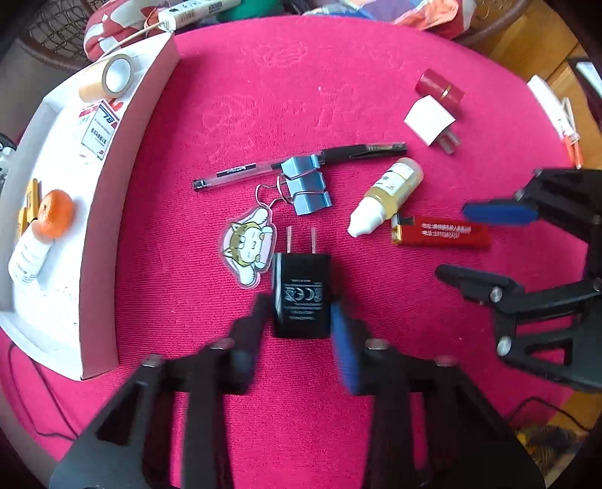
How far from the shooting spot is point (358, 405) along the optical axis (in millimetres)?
113

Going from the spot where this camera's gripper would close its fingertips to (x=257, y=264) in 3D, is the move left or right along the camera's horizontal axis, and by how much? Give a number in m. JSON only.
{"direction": "left", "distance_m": 0.022}

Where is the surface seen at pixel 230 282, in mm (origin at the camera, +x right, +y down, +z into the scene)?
(-38, 21, 126)

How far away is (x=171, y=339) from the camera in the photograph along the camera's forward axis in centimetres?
11.7

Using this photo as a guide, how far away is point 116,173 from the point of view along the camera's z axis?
0.12m

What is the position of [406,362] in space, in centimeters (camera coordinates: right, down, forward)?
(3.9, 4.3, 7.0)

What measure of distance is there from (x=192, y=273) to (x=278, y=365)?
0.238 feet

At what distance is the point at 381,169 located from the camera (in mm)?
140

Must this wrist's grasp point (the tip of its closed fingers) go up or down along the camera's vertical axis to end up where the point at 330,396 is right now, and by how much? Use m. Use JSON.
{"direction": "down", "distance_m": 0.054}

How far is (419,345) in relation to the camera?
12.0 cm

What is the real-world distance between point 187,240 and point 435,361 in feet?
0.46

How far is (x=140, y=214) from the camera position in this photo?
131 mm

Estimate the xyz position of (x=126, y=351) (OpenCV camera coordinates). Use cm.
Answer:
(-11.8, 7.2, 11.3)

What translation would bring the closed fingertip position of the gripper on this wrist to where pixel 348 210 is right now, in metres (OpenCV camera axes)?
(0.030, -0.055, 0.004)

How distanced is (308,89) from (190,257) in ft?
0.49

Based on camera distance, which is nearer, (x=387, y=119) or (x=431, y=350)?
(x=431, y=350)

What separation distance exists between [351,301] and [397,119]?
0.458 ft

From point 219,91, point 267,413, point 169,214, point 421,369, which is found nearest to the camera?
point 421,369

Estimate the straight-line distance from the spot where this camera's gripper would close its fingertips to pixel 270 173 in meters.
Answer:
0.08

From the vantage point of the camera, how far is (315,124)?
0.15 metres

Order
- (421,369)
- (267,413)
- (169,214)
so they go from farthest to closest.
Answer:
(169,214)
(267,413)
(421,369)

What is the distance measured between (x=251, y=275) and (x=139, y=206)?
0.316 ft

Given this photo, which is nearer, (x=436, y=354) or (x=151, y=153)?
(x=436, y=354)

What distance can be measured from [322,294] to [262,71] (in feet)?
0.60

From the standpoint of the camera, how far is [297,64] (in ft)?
0.52

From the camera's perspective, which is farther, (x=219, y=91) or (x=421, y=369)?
(x=219, y=91)

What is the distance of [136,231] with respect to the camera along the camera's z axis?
128 mm
